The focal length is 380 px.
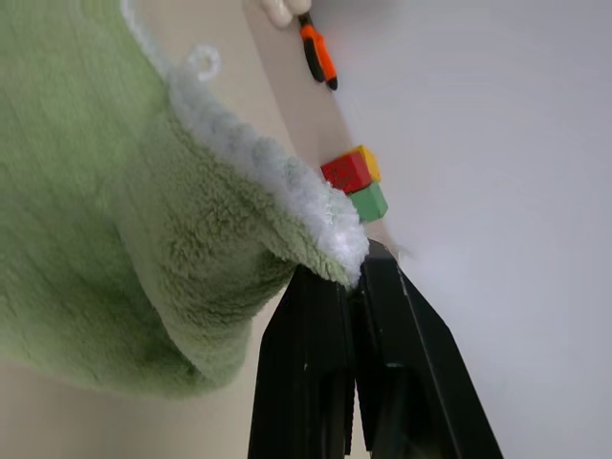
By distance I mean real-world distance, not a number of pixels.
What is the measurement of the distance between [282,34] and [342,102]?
0.129 metres

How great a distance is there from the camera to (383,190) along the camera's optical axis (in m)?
0.555

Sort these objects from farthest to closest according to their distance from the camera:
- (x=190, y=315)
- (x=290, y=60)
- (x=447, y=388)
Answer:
1. (x=290, y=60)
2. (x=190, y=315)
3. (x=447, y=388)

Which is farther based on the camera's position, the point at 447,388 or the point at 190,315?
the point at 190,315

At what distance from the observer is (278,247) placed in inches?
2.84

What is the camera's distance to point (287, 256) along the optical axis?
0.237ft

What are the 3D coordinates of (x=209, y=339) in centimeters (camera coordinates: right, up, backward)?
(-2.3, -2.8, -9.3)

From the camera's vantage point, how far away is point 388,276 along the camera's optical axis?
69 mm

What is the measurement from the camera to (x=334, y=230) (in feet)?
0.229

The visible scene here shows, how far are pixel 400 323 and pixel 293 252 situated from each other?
0.023m

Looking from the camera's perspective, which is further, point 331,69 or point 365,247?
point 331,69

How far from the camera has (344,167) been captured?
428mm

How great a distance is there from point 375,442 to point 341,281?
2.9 centimetres

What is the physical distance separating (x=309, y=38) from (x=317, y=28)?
6.5 cm

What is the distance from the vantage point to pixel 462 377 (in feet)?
0.198

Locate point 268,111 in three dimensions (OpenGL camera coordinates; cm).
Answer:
(-3.5, 11.7, -38.3)

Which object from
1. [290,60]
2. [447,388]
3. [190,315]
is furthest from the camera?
[290,60]

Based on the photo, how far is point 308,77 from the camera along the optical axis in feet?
1.721

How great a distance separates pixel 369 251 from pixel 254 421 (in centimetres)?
3.5

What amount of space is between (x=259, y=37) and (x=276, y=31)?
62 mm

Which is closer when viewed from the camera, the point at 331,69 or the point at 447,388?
the point at 447,388

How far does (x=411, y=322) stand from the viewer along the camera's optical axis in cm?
6.4

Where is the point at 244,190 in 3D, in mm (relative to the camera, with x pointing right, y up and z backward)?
(-11, 7, -72)
